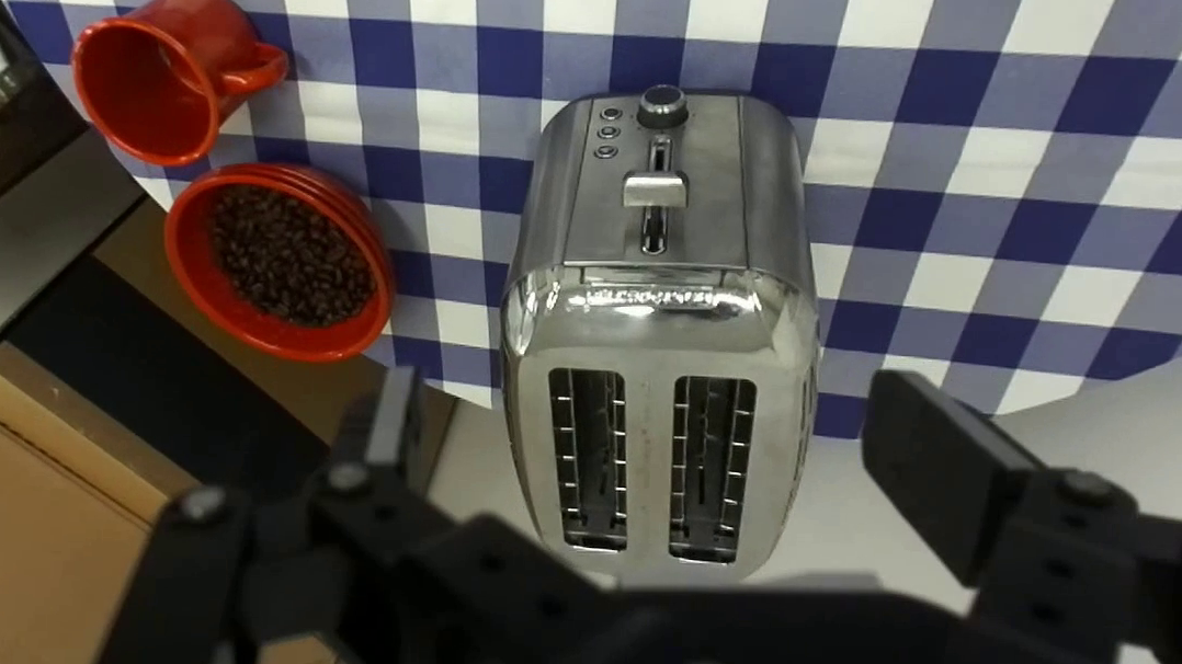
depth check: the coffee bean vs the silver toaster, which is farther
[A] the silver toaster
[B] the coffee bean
[B] the coffee bean
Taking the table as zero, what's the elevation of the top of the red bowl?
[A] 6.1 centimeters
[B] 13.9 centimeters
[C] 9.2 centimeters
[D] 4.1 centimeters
[A] 6.1 centimeters
